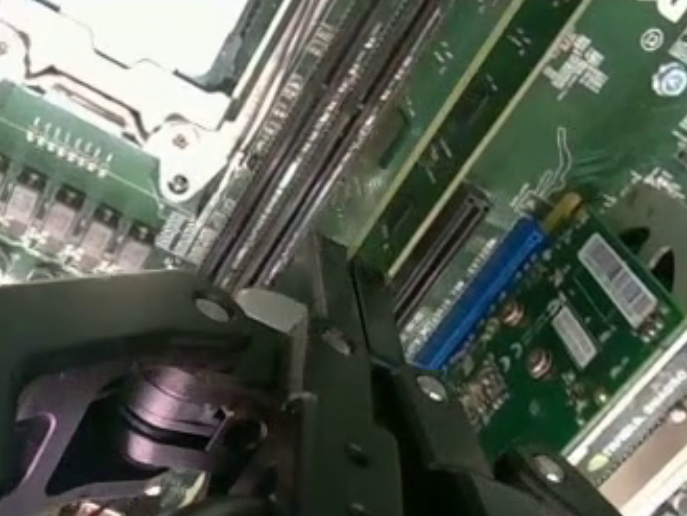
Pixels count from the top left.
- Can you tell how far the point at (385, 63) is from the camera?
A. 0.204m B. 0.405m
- A. 0.204m
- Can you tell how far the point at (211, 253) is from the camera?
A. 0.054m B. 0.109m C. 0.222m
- C. 0.222m
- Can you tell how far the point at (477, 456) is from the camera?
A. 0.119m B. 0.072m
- A. 0.119m
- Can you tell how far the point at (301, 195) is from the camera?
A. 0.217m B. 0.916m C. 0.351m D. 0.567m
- A. 0.217m
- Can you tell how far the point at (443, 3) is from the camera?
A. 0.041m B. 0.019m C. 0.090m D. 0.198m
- D. 0.198m
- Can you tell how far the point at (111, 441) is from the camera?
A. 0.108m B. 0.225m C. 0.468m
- A. 0.108m
